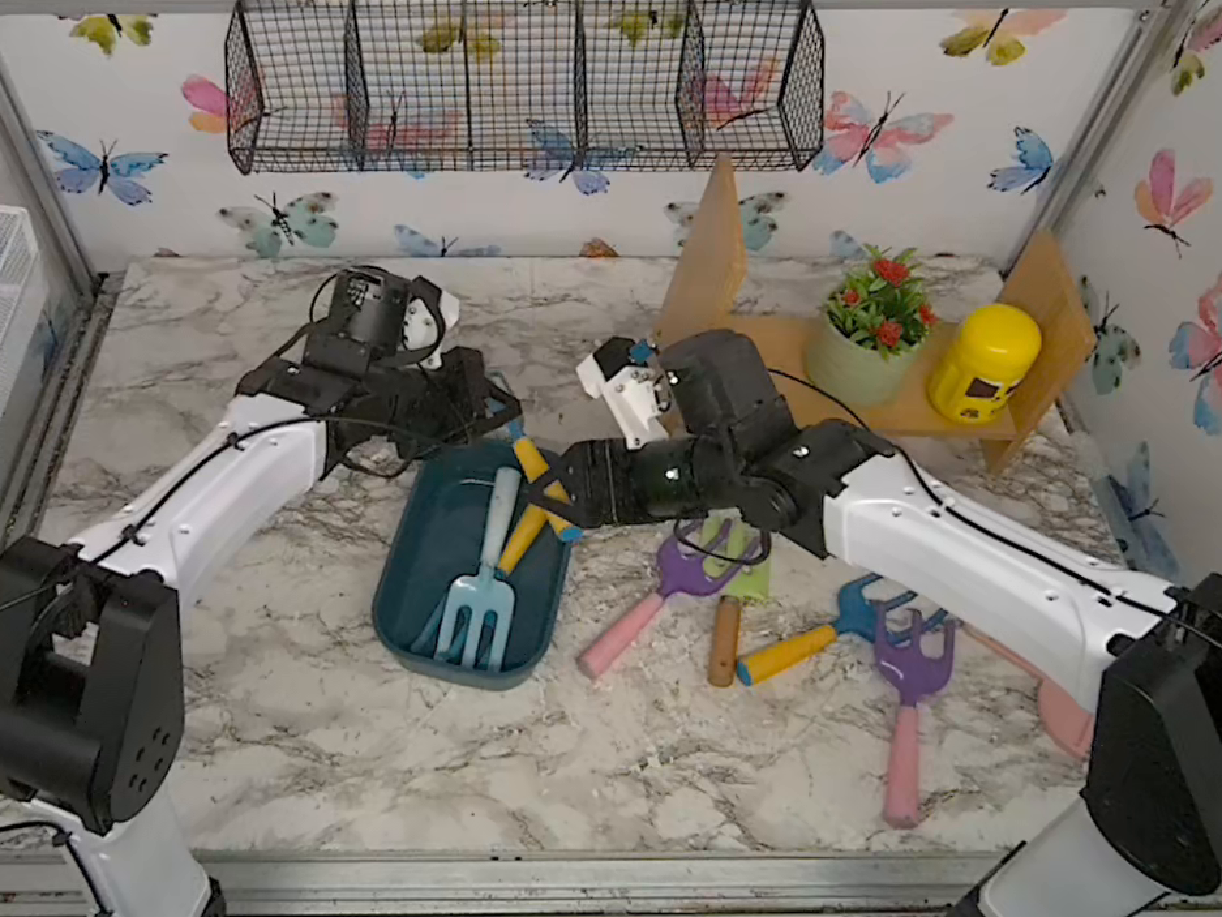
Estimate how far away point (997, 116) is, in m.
1.083
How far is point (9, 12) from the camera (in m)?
0.985
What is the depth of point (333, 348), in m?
0.709
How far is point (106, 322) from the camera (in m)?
1.198
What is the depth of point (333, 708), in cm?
89.2
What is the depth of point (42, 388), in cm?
119.1
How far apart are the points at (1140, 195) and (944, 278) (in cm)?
23.4
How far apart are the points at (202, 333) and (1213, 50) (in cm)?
109.6
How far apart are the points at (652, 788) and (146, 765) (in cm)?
49.7
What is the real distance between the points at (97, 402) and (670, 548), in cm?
65.6
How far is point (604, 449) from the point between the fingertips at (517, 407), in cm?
15.8
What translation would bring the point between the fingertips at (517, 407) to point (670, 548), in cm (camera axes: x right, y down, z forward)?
15.5, 14.4, 10.3
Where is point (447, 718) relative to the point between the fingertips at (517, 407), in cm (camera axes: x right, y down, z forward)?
-6.2, 28.1, 1.3
